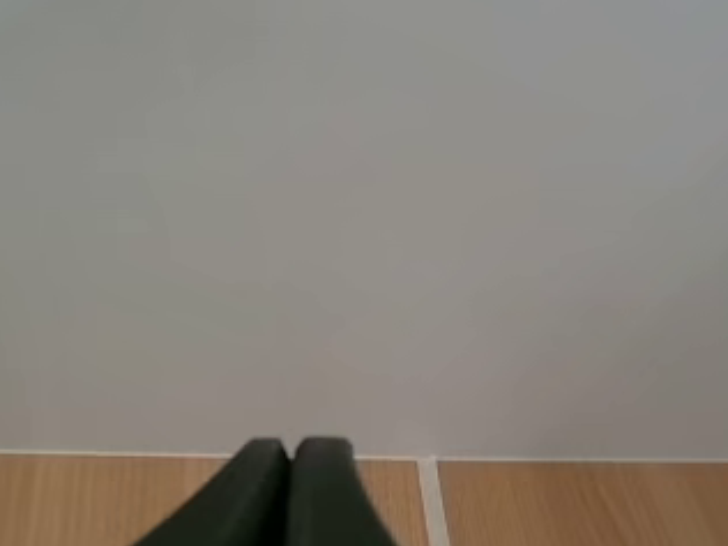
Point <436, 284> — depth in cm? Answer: 44.7
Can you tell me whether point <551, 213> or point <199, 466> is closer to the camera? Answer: point <551, 213>
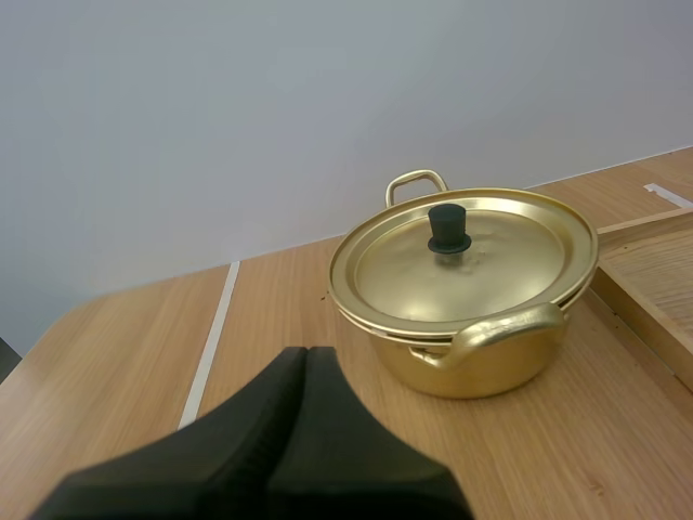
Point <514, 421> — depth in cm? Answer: 24.7
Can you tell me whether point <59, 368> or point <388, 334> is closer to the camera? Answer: point <388, 334>
